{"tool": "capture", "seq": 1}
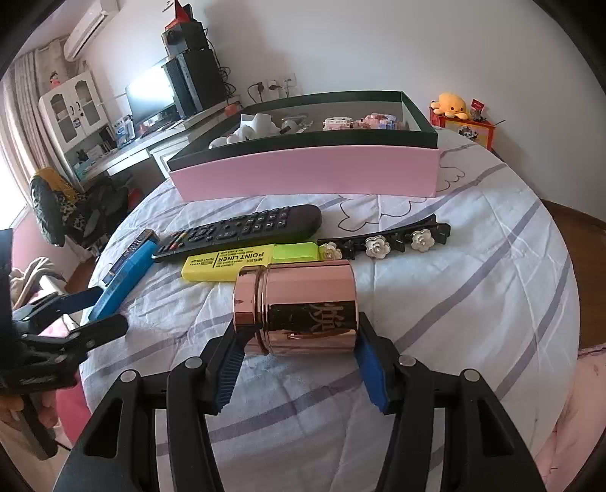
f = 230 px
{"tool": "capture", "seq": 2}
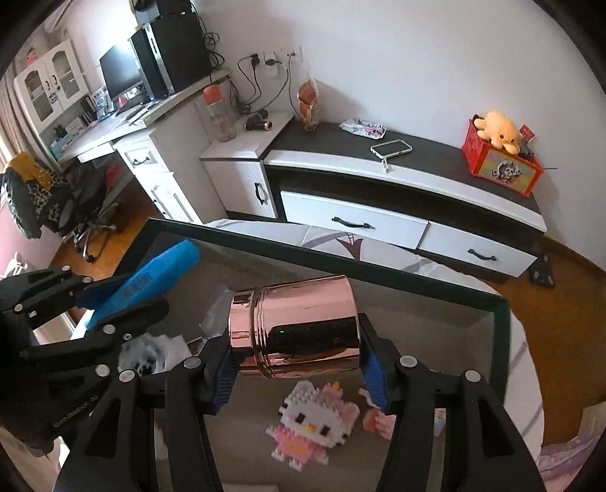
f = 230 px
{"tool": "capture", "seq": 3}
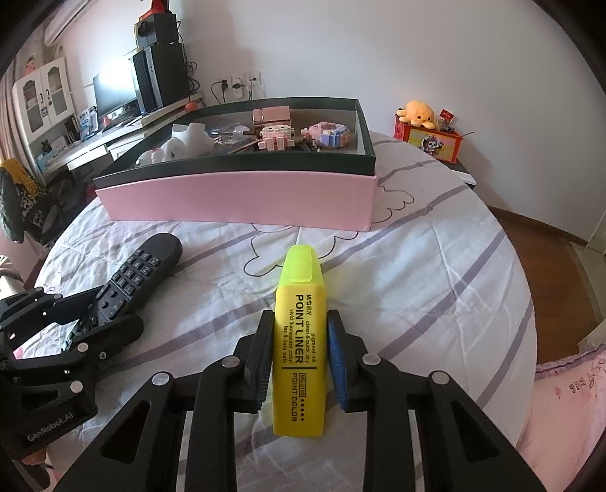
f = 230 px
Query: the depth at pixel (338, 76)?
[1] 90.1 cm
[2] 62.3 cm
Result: [1] 90.1 cm
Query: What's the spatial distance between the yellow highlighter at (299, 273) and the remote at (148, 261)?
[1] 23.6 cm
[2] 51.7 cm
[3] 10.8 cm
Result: [3] 10.8 cm
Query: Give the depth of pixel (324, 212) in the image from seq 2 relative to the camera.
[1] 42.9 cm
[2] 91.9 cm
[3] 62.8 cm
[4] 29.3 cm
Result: [2] 91.9 cm
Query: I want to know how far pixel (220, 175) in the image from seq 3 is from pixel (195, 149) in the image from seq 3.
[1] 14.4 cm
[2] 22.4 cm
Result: [1] 14.4 cm
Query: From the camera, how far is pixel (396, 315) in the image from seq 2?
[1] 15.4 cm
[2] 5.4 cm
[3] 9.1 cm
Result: [1] 15.4 cm
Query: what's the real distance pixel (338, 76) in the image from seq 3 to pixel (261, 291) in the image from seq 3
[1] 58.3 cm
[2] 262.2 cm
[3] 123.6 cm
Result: [3] 123.6 cm
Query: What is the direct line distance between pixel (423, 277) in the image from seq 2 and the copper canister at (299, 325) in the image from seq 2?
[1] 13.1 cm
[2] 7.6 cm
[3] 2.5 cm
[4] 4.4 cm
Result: [2] 7.6 cm
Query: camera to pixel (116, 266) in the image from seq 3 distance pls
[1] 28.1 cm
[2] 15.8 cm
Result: [2] 15.8 cm
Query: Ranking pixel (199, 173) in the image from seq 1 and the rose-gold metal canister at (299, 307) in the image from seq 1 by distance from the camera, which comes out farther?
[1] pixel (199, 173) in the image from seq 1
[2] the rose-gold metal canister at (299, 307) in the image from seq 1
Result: [1] pixel (199, 173) in the image from seq 1
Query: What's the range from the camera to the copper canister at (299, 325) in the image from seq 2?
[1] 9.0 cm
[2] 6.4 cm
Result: [1] 9.0 cm
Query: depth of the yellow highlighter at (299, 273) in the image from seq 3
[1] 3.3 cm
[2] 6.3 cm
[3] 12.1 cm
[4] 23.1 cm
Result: [3] 12.1 cm
